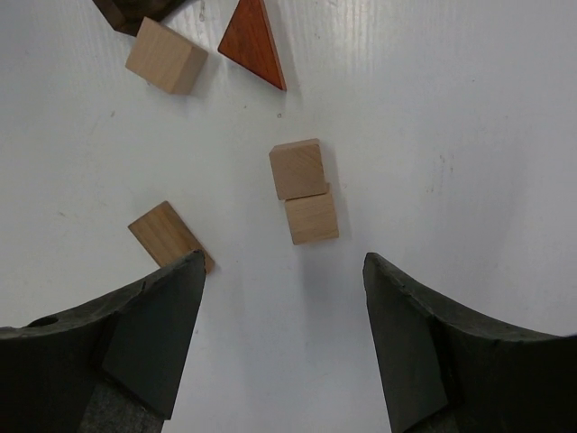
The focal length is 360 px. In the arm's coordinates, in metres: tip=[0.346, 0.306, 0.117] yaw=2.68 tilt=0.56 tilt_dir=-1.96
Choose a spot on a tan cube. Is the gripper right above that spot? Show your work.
Tan cube: pixel (163, 56)
Where the gripper would land: (293, 207)
Gap right in the image ~ -0.072 m
Gap up in the image ~ 0.087 m
Image right, in the arm's axes = (cos(yaw), sin(yaw)) = (cos(2.68), sin(2.68)) = (-0.895, 0.445)
Image up, in the arm's axes = (-sin(yaw), cos(yaw)) = (-0.445, -0.895)
Move = gap right * image right + gap up * image up = -0.072 * (-0.895, 0.445) + 0.087 * (-0.445, -0.895) = (0.026, -0.110) m
New position = tip + move = (0.346, 0.306) + (0.026, -0.110) = (0.372, 0.196) m
Distance to move = sqrt(0.026**2 + (-0.110)**2) = 0.113 m
Lined up (within 0.02 m)? 0.113 >= 0.02, so no
